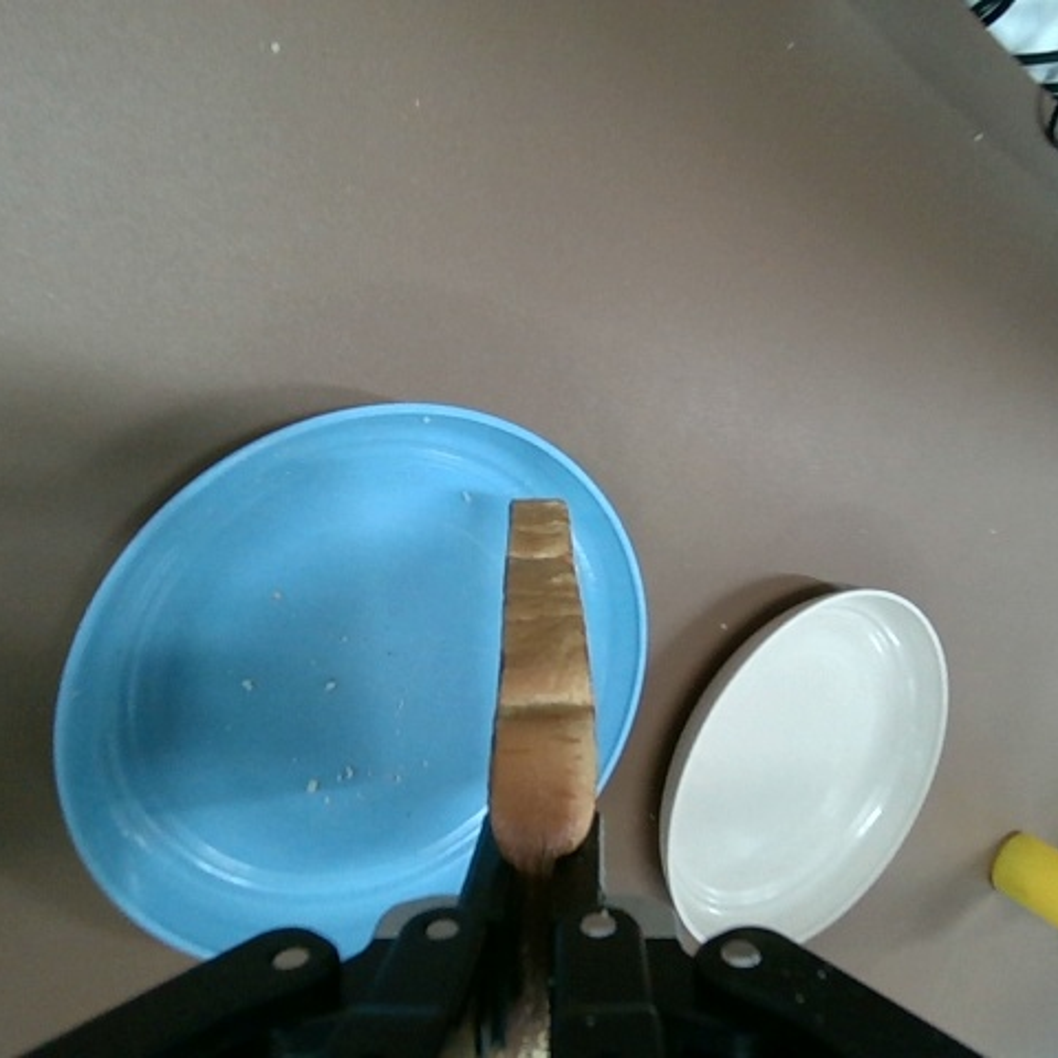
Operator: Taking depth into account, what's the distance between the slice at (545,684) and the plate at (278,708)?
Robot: 16.6cm.
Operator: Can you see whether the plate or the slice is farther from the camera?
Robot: The plate.
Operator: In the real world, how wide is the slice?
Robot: 1.5cm.
